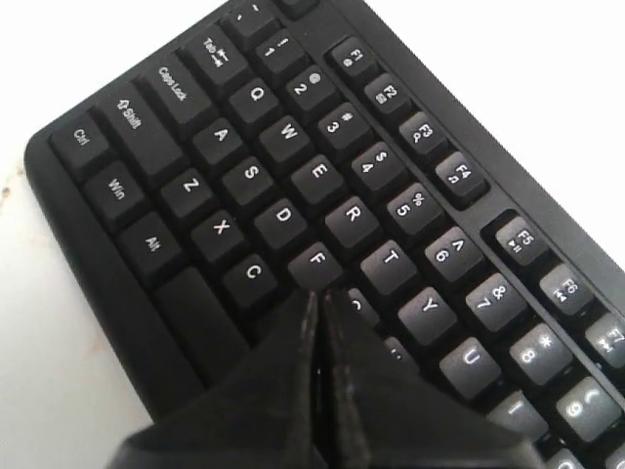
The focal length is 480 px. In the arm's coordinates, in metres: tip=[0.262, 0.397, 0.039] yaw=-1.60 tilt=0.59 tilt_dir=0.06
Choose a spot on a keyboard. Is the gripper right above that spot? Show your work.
Keyboard: at (283, 151)
Spot straight below the gripper: (320, 345)
Gap right in the image ≈ -0.014 m
Gap up in the image ≈ 0.065 m
Image right, in the arm's axes = (cos(yaw), sin(yaw)) = (cos(-1.60), sin(-1.60)) = (-0.029, -1.000)
Image up, in the arm's axes = (-sin(yaw), cos(yaw)) = (1.000, -0.029)
Move = gap right × image right + gap up × image up = -0.014 × (-0.029, -1.000) + 0.065 × (1.000, -0.029) = (0.065, 0.012) m
Target = tip + move = (0.262, 0.397) + (0.065, 0.012) = (0.327, 0.409) m
Length of the move = √(0.065² + 0.012²) = 0.066 m
Lined up (within 0.02 m)? 0.066 ≥ 0.02, so no
